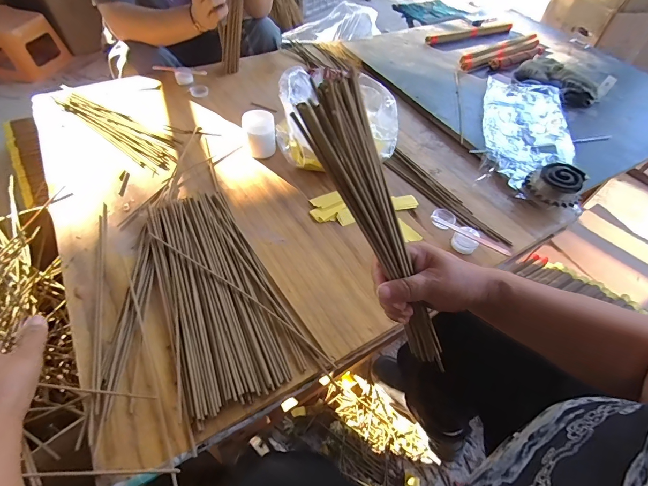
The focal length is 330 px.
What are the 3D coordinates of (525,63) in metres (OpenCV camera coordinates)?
(0.493, -0.438, 0.803)

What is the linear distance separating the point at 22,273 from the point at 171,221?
240mm

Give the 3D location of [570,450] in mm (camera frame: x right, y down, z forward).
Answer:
(161, 136, 215)

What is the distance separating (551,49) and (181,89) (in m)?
0.993

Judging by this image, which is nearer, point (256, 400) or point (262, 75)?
point (256, 400)

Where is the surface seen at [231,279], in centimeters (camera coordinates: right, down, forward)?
(-12.2, 4.8, 43.4)

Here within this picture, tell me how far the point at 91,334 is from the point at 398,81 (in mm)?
770

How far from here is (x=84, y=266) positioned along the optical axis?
0.444 m

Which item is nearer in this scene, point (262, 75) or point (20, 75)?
point (262, 75)

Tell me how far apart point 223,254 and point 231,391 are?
7.13 inches

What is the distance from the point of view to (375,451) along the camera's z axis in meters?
0.704

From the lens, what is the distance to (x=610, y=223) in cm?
109.3

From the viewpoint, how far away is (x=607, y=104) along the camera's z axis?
0.770 metres

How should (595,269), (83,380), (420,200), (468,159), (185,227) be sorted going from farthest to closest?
(595,269) > (468,159) > (420,200) > (185,227) > (83,380)

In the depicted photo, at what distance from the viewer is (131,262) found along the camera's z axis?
17.53 inches

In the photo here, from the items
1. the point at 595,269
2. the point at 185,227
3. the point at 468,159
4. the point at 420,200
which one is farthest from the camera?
the point at 595,269

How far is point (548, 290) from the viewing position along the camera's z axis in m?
0.320

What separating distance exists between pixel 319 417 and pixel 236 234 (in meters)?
0.487

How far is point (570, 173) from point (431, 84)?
373mm

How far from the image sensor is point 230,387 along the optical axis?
356 mm

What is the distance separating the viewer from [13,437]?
0.256 m

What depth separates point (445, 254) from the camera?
0.310 meters

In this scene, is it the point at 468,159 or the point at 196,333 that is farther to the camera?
the point at 468,159
